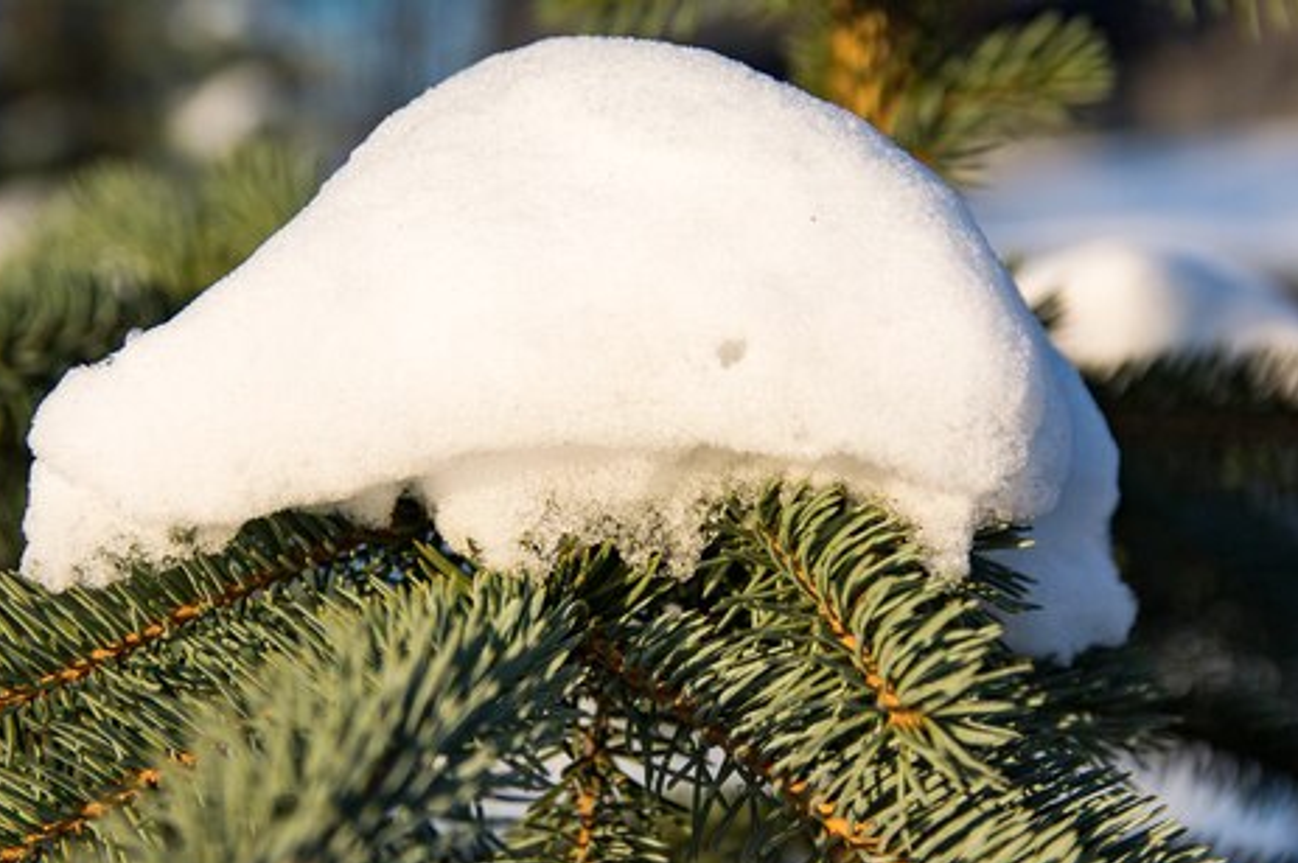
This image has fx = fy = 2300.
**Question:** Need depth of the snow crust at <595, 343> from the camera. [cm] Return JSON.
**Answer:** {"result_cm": 40.9}

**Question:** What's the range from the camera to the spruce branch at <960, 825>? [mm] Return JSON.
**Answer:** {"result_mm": 392}

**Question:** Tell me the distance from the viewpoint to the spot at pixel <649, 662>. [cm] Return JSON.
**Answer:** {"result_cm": 41.9}

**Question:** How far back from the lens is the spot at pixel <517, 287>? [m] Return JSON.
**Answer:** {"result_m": 0.411}

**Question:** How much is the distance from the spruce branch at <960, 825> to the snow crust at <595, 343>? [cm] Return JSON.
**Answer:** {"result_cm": 10.6}

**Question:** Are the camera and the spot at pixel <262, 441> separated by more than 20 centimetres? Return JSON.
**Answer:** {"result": true}

